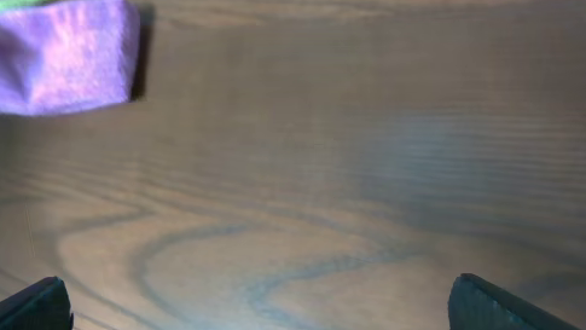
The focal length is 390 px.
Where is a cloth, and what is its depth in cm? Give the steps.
Position in the image: (56, 64)
Opposite edges: (52, 5), (66, 113)
Span in the image = sqrt((66 - 52)^2 + (113 - 5)^2) = 109 px
True span: about 10.9 cm
Depth = focal length * true span / span in the image = 390 * 10.9 / 109 = 39.0 cm
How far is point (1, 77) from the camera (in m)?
0.370
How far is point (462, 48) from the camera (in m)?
0.274
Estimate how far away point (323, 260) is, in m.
0.253
